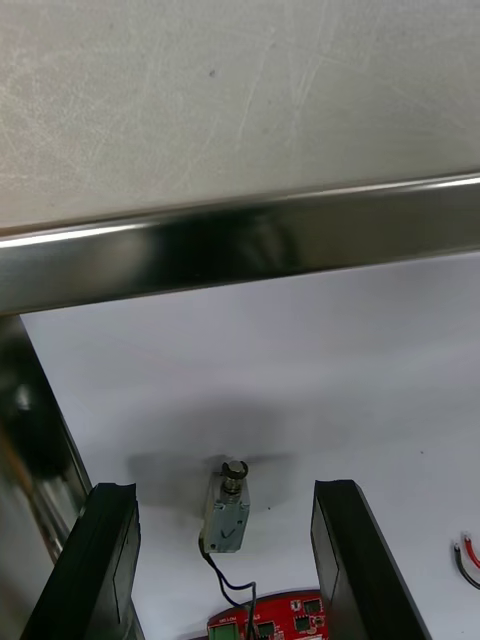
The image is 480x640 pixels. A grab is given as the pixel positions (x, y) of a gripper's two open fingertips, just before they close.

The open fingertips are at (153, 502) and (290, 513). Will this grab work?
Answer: Yes

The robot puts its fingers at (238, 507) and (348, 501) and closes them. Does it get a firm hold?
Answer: No

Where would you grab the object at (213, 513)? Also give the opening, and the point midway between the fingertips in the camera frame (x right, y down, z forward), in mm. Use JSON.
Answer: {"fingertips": [[166, 495], [281, 497]], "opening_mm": 34, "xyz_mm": [-2, 54, 113]}

